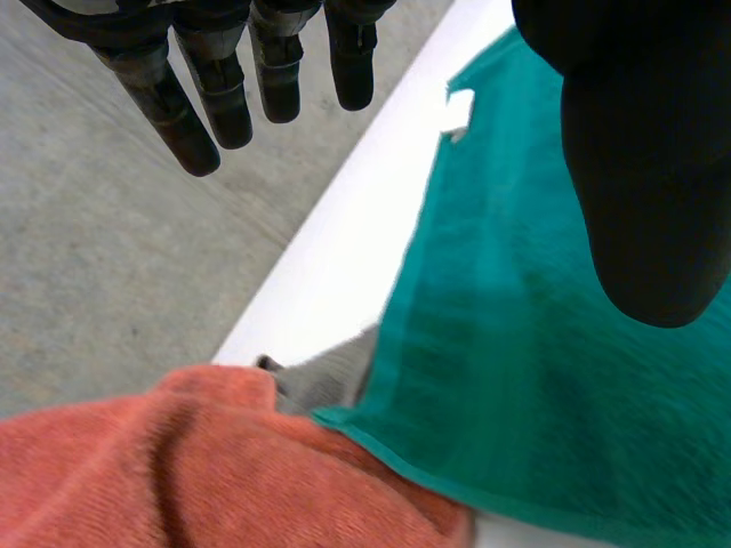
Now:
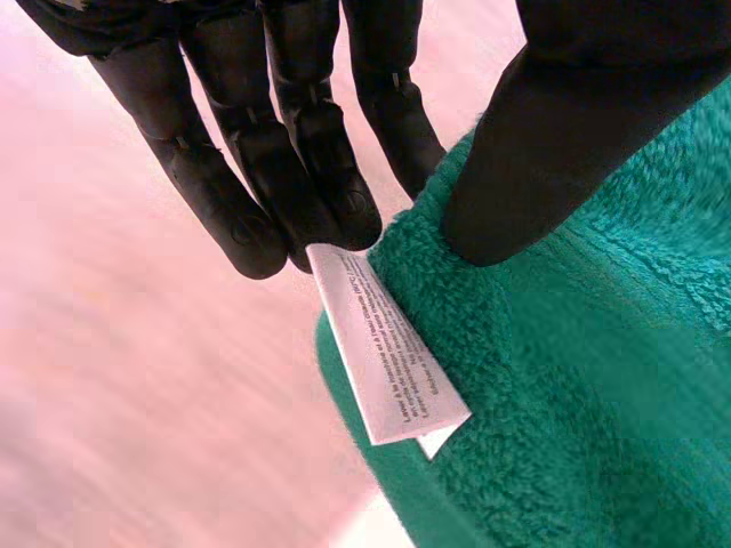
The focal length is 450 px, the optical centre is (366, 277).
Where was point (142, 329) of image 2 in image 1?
out of view
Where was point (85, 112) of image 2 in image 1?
out of view
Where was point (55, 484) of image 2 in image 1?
out of view
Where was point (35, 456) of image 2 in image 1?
out of view
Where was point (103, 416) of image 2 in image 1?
out of view
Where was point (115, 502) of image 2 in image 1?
out of view
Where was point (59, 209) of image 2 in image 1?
out of view
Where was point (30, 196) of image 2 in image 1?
out of view
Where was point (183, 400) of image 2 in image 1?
out of view
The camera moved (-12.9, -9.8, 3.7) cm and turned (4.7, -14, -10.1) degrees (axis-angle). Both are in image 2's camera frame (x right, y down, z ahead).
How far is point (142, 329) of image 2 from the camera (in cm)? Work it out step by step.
Match in image 1: out of view, so can't triangulate
Estimated depth: about 49.1 cm
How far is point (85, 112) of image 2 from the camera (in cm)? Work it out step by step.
Match in image 1: out of view, so can't triangulate
Estimated depth: about 47.9 cm
